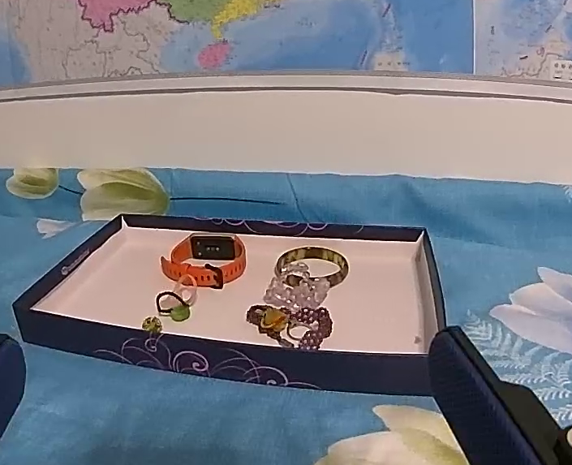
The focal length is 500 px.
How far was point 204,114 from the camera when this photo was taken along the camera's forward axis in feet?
1.765

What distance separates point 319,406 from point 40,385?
17.8 centimetres

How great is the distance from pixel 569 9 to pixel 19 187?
0.699 meters

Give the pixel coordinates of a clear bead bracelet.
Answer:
[294, 289]

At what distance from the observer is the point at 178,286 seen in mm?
406

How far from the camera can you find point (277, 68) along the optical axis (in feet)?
1.655

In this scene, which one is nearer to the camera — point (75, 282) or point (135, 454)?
point (135, 454)

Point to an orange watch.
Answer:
(205, 259)

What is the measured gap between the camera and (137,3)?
0.497 meters

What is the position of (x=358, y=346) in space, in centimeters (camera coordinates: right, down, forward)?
(5.0, 7.8, 33.4)

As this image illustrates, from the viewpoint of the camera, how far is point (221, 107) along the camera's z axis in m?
0.532

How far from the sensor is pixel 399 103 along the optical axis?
0.499 metres

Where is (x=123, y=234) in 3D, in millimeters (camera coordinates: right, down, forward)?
(-162, 3, 480)

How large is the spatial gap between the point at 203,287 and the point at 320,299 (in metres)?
0.099

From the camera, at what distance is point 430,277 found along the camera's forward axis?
379 mm

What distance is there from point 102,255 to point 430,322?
0.295 metres

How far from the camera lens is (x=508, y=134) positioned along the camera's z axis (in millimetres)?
490

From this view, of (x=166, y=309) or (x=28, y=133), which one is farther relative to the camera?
(x=28, y=133)

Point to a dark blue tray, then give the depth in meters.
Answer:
(221, 364), 0.297 meters

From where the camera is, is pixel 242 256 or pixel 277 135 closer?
pixel 242 256
